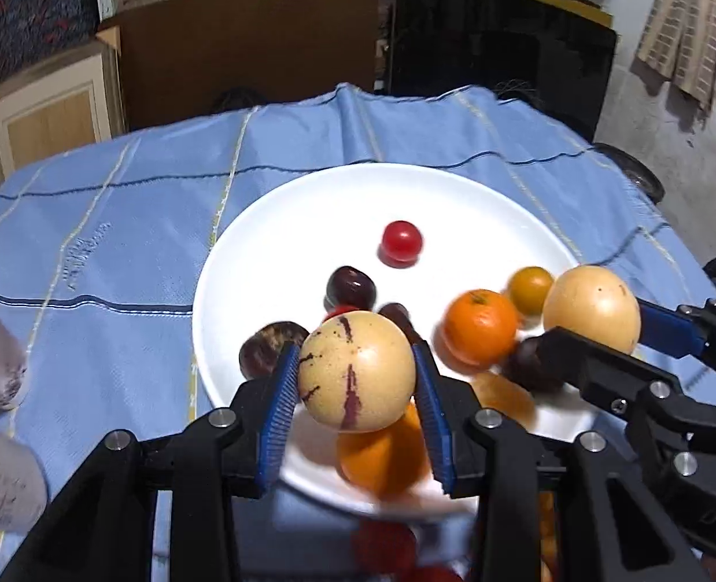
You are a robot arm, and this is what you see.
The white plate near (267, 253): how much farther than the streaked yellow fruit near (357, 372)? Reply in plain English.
Roughly 0.138 m farther from the camera.

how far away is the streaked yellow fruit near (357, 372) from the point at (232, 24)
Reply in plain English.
About 1.125 m, straight-line.

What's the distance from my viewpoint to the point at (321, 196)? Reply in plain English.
Close to 0.266 m.

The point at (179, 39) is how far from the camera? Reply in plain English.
0.767 m or so.

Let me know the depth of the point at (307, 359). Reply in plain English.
About 0.107 m from the camera.

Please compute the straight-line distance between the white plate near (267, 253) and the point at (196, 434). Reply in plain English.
Approximately 0.178 m.

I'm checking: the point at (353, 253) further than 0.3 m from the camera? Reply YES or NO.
NO

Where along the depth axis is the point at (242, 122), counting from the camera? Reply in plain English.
Roughly 0.381 m from the viewpoint.

